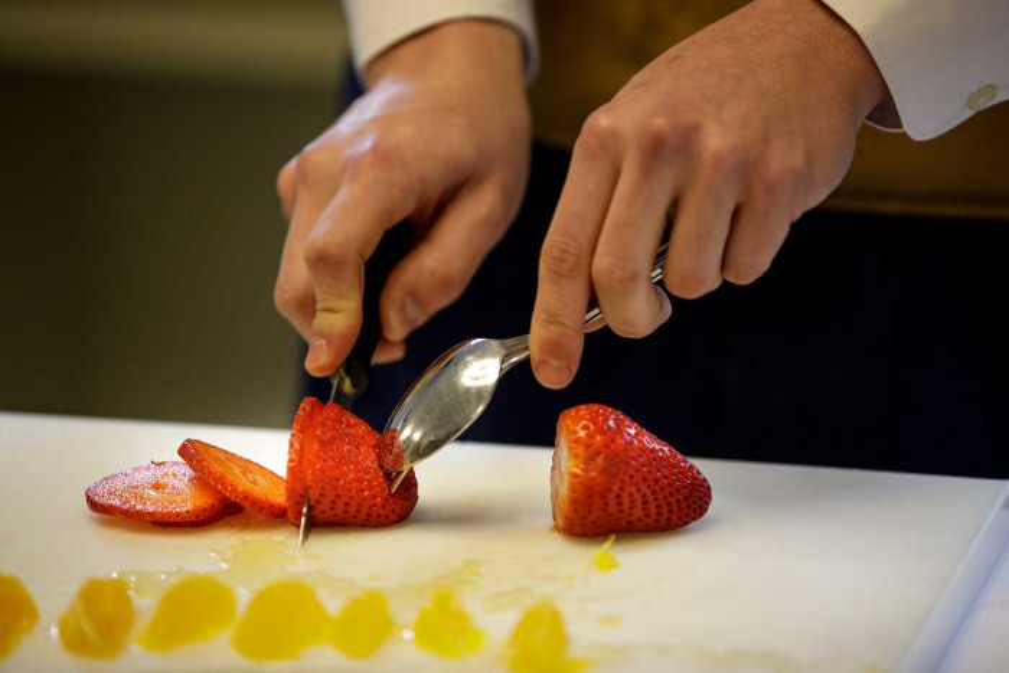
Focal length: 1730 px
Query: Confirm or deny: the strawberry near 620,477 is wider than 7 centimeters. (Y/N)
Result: N
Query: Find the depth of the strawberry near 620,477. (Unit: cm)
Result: 49.4 centimeters
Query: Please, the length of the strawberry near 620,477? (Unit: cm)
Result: 4.7 centimeters
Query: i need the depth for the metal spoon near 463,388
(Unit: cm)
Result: 51.4 centimeters
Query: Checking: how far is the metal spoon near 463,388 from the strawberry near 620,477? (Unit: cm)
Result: 5.6 centimeters
